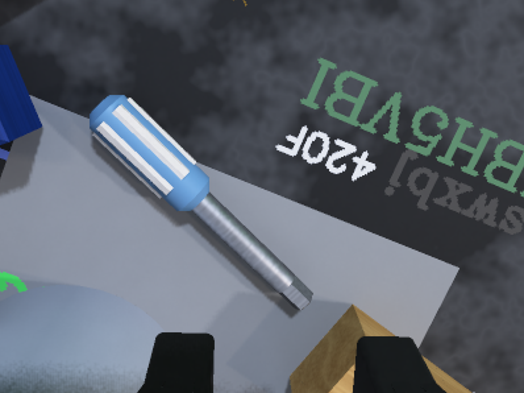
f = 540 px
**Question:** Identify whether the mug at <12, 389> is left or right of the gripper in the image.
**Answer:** left

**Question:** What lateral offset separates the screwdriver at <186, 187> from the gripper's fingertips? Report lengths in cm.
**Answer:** left by 2.5 cm

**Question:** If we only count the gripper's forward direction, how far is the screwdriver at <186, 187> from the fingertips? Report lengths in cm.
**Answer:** approx. 8.4 cm

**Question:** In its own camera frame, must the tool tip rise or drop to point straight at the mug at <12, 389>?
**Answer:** down

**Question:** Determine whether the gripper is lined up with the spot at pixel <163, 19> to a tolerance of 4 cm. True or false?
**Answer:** false

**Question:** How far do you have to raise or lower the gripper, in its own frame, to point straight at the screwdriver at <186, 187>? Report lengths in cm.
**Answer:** up by 0.7 cm

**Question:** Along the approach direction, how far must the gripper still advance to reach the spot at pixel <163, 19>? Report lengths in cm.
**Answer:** approx. 10.1 cm

